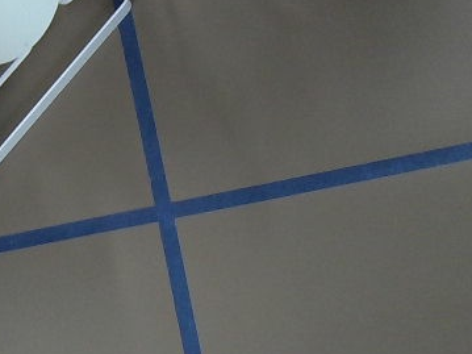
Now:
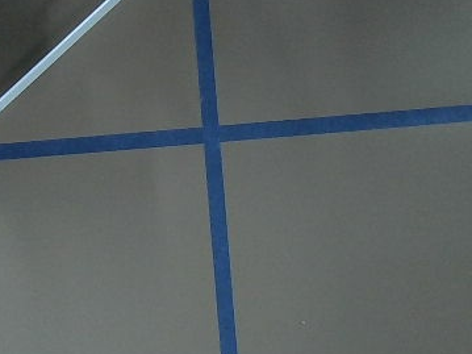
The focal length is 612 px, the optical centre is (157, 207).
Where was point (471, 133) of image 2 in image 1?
[428, 181]
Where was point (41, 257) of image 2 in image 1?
[10, 352]
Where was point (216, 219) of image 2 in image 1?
[178, 296]
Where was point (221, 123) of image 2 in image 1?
[173, 199]
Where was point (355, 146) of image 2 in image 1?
[310, 208]
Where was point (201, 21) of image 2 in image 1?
[142, 101]
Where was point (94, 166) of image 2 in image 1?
[52, 256]
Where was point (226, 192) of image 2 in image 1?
[186, 268]
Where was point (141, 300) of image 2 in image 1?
out of view
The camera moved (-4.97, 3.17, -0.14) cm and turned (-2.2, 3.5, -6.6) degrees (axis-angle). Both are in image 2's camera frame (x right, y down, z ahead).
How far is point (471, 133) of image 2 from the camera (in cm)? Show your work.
Match in image 1: (428, 181)
Lens distortion: small
With the camera's turn undone = (428, 181) rotated by (2.2, -3.5, 6.6) degrees = (387, 187)
Disparity in x = 387 − 471 = -84 px
Pixels from centre = 387 − 157 = 230 px
Depth = (focal length × move right − pixels from centre × move ahead) / disparity = (612 × (-4.97) − 230 × (-0.14)) / (-84) = (-3041.64 − (-32.2)) / (-84) = -3009.44 / (-84) = 35.8 cm
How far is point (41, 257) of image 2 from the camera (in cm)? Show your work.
Match in image 1: (10, 352)
Lens distortion: small
With the camera's turn undone = (10, 352) rotated by (2.2, -3.5, 6.6) degrees = (-43, 310)
Disparity in x = -43 − 41 = -84 px
Pixels from centre = -43 − 157 = -200 px
Depth = (focal length × move right − pixels from centre × move ahead) / disparity = (612 × (-4.97) − (-200) × (-0.14)) / (-84) = (-3041.64 − 28) / (-84) = -3069.64 / (-84) = 36.5 cm
